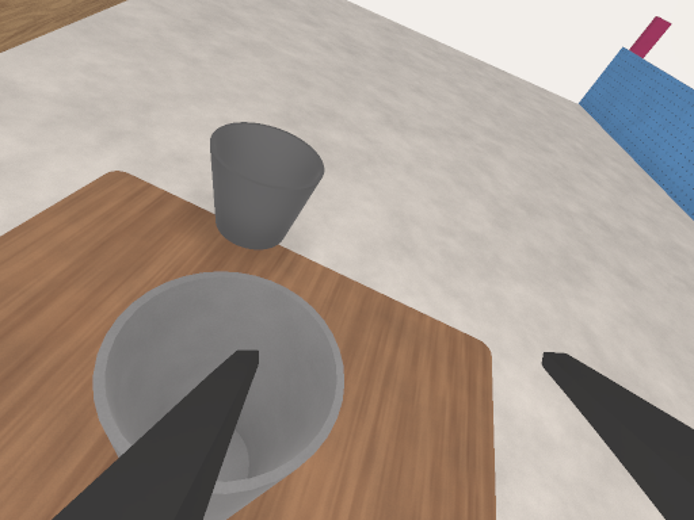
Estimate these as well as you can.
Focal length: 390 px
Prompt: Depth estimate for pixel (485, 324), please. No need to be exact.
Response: Looks like 15 inches.

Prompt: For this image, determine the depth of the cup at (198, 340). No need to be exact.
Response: Roughly 7 inches.

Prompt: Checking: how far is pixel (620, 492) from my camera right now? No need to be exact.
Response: Close to 12 inches.

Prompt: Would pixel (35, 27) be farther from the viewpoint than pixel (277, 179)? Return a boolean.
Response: true

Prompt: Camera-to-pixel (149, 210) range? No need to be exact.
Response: I'd estimate 13 inches.

